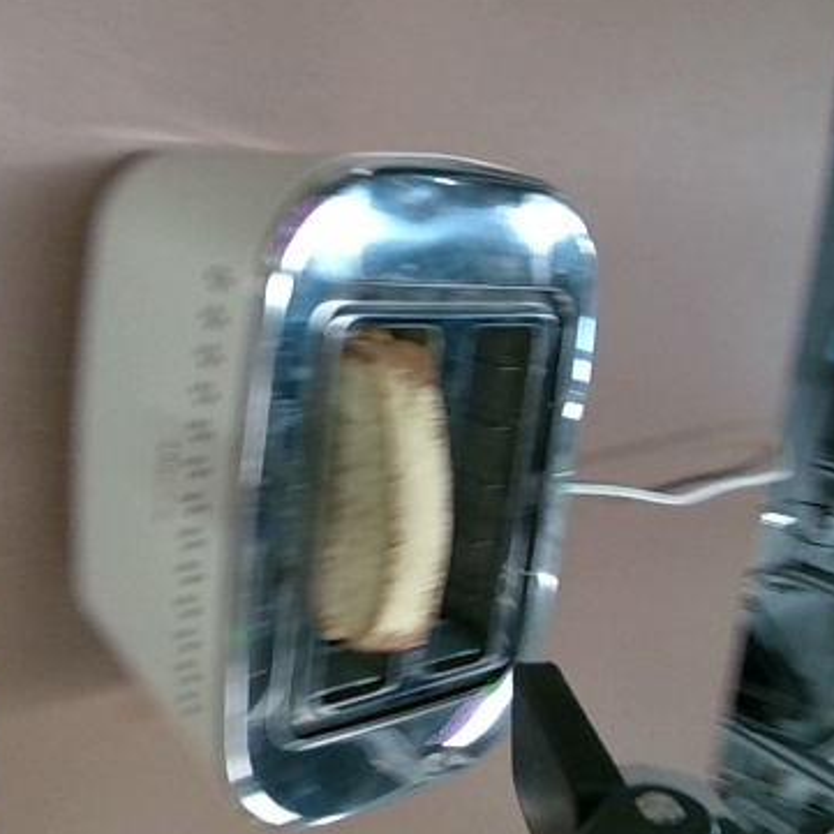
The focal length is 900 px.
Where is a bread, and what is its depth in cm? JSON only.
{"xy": [382, 550], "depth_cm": 28.6}
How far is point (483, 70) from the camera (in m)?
0.52
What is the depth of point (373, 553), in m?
0.29
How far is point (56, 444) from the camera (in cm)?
43.2
